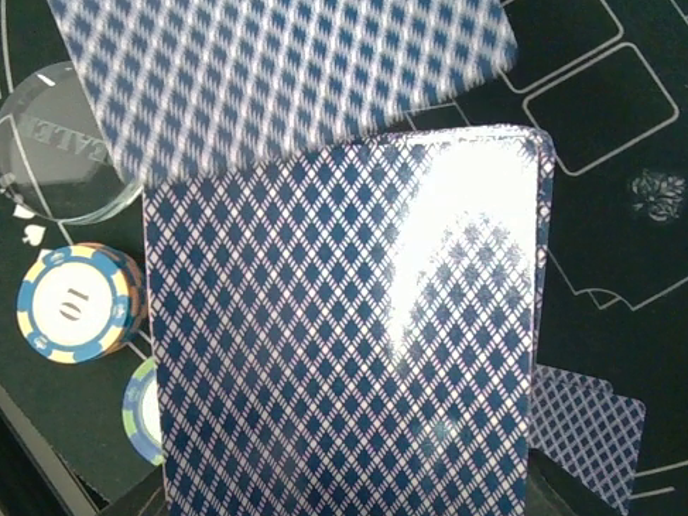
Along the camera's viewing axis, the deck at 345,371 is 8.2cm out.
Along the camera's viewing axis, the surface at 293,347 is 8.2cm out.
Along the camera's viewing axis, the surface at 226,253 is 8.1cm out.
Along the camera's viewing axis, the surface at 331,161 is 8.3cm out.
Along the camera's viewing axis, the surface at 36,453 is 20.9cm out.
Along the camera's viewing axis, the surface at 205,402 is 7.9cm out.
